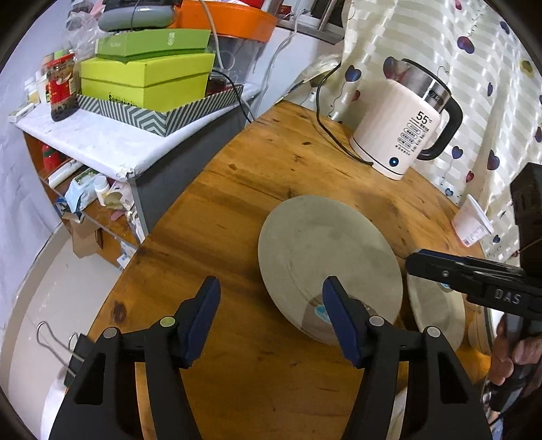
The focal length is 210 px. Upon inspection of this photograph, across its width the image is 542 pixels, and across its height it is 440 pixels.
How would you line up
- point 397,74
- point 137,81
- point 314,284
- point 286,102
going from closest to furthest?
point 314,284 < point 137,81 < point 397,74 < point 286,102

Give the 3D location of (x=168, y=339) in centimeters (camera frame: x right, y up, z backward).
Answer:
(-3.8, -4.2, -6.3)

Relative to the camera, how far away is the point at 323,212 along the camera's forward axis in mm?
204

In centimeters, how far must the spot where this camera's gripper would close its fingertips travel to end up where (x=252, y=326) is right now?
3.9

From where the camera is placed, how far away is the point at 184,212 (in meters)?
0.176

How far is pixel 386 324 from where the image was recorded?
2.71 inches

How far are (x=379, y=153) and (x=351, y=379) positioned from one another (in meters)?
0.371

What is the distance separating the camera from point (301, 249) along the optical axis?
6.88 inches

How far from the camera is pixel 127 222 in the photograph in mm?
422

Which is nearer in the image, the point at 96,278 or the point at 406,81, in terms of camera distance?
the point at 406,81

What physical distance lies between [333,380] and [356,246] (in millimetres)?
128

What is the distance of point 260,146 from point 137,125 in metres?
0.188

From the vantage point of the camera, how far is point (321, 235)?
19.1 cm

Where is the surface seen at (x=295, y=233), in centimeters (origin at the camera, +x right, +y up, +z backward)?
(2.3, -0.6, -18.1)

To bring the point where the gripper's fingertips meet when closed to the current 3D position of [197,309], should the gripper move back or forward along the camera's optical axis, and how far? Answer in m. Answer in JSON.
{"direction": "back", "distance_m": 0.051}

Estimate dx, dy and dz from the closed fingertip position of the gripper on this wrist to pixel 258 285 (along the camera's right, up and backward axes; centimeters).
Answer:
(-0.8, -1.1, -2.6)

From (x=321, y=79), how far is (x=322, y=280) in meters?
0.528

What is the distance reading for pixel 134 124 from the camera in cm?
23.1

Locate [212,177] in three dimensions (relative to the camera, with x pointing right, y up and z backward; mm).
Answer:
(-61, 53, -213)

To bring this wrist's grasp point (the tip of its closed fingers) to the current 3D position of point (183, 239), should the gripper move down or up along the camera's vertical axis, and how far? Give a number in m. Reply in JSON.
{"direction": "up", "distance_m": 0.024}

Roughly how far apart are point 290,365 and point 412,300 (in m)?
0.137

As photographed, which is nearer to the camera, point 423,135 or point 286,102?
point 423,135

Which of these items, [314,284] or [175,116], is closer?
[314,284]

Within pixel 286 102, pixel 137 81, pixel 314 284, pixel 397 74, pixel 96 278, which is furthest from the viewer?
pixel 96 278

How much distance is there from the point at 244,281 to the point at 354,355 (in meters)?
0.106

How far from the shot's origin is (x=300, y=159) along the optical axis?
0.938 ft

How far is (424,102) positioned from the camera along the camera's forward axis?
240 millimetres
